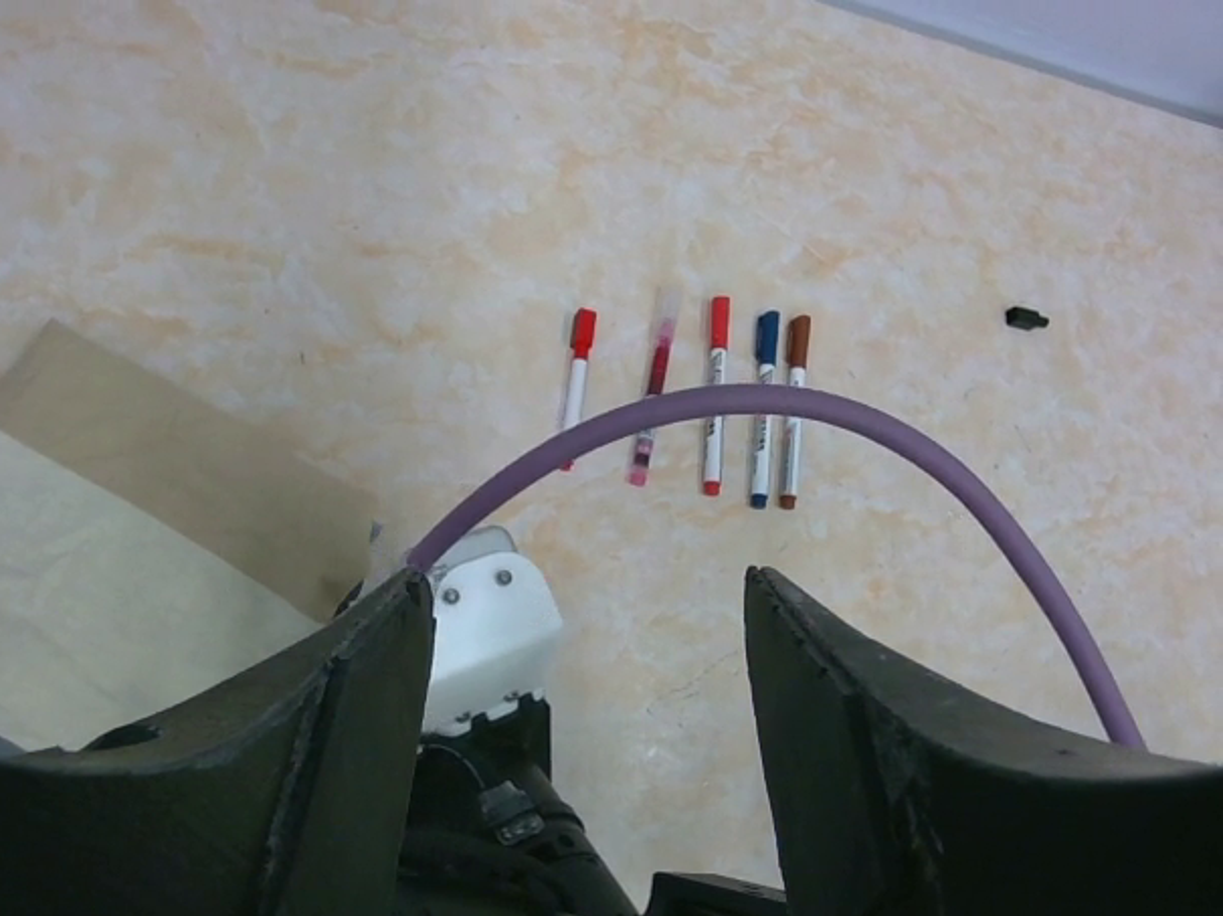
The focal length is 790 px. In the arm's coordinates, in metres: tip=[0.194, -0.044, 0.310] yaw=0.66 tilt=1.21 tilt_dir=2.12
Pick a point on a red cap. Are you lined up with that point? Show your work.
Red cap: pixel (583, 328)
Where the gripper would land, going straight down: (487, 658)
Offset right in the image ≈ 0.075 m
Offset up in the image ≈ 0.223 m
Image right, in the arm's axes = (cos(yaw), sin(yaw)) = (cos(0.66), sin(0.66)) = (0.790, 0.613)
Image up, in the arm's axes = (-sin(yaw), cos(yaw)) = (-0.613, 0.790)
Move = offset right · image right + offset up · image up = 0.075 · (0.790, 0.613) + 0.223 · (-0.613, 0.790) = (-0.077, 0.222) m
Goal = tip + move = (0.194, -0.044) + (-0.077, 0.222) = (0.117, 0.178) m
Length of the move = √((-0.077)² + 0.222²) = 0.235 m
Lined up (within 0.02 m)? 0.235 ≥ 0.02, so no
